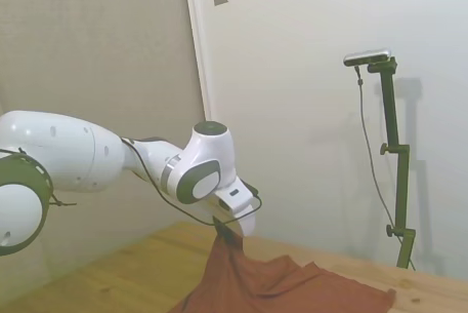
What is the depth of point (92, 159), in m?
0.567
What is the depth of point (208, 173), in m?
0.782
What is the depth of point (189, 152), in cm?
78.7
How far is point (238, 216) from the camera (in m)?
0.873
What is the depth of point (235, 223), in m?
0.908
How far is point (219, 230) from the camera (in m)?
1.011
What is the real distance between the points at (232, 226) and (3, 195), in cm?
56.1
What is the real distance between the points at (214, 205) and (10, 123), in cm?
51.6
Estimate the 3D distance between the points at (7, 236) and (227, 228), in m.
0.612
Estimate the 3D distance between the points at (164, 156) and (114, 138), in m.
0.198
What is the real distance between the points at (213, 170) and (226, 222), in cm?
18.7
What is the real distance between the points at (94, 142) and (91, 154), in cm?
1.9
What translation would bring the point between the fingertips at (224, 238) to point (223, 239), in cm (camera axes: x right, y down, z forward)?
-0.2, 0.0, -1.9
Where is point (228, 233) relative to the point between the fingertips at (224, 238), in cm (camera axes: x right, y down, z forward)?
1.1, -1.6, -2.2
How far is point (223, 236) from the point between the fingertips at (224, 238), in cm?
3.0
